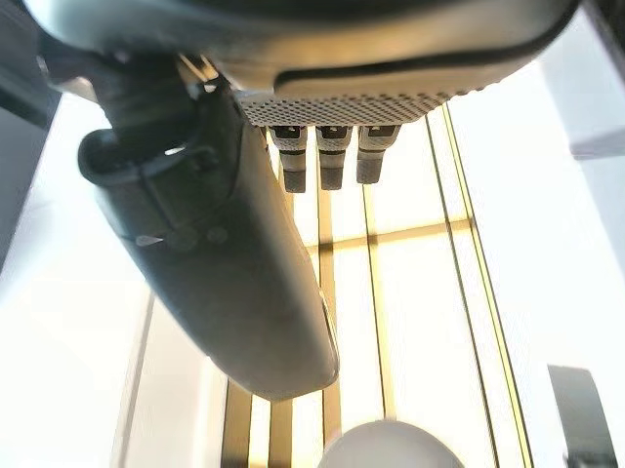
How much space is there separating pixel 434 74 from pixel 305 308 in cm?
5.9

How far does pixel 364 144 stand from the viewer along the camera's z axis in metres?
0.145

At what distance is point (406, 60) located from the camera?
5.3 cm

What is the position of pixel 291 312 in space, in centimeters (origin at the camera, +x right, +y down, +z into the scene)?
(-0.5, 1.7, 7.3)

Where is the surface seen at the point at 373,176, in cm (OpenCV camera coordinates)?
(3.6, -4.0, 17.3)

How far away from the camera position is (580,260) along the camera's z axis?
209mm

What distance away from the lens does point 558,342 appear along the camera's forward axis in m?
0.166

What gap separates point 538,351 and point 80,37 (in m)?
0.240

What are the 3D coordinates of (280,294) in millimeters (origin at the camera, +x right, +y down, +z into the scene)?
(-7, 12, 68)

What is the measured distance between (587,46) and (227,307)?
1.036 feet

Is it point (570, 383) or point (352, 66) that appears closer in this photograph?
point (352, 66)

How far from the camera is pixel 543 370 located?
0.176 m

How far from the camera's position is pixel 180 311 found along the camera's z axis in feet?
0.204

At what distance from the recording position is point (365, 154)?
0.505 feet

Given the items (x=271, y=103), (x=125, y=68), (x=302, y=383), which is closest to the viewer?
(x=125, y=68)

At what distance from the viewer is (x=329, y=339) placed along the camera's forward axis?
94mm

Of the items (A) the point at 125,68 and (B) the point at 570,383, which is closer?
(A) the point at 125,68

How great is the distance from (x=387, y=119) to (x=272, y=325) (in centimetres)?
6.5

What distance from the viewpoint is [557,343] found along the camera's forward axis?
16.7 cm

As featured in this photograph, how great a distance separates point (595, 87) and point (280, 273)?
0.904 ft

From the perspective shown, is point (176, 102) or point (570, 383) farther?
point (570, 383)

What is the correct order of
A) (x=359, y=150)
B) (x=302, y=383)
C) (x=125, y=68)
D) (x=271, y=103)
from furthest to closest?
(x=359, y=150) → (x=302, y=383) → (x=271, y=103) → (x=125, y=68)

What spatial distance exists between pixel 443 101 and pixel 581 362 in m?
0.164
